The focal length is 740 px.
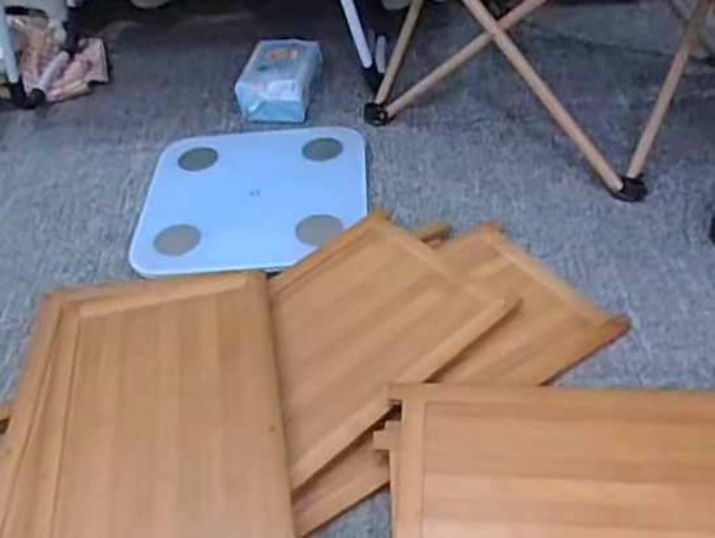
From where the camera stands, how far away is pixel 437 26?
50.53 inches

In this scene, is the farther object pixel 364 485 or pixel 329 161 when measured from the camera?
pixel 329 161

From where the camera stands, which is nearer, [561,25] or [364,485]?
[364,485]

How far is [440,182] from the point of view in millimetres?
1011

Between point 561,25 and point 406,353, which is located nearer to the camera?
point 406,353

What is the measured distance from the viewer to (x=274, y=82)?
111.6 centimetres

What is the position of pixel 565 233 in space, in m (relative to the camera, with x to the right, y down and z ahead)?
(0.257, -0.044, 0.916)

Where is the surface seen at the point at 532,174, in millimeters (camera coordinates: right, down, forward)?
(238, -128, 1005)

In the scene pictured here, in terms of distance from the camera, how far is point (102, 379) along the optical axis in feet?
2.466

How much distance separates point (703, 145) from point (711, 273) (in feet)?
0.824

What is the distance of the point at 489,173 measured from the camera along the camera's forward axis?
3.341 feet

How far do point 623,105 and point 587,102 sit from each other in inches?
2.00

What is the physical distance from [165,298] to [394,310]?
0.835 ft

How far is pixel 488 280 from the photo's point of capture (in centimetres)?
83.0

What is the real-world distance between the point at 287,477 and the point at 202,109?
745 millimetres

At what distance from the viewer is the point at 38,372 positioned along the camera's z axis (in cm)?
77.3

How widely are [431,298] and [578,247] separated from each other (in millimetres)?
211

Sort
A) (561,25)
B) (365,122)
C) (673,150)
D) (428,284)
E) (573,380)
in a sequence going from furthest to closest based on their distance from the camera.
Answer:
(561,25), (365,122), (673,150), (428,284), (573,380)

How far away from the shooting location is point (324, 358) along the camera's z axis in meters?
0.751

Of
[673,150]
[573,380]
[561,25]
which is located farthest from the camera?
[561,25]

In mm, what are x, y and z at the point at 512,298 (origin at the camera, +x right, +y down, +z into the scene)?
(169, 32, 809)

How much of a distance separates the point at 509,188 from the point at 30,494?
2.193 feet

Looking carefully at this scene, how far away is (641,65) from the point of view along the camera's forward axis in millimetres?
1184
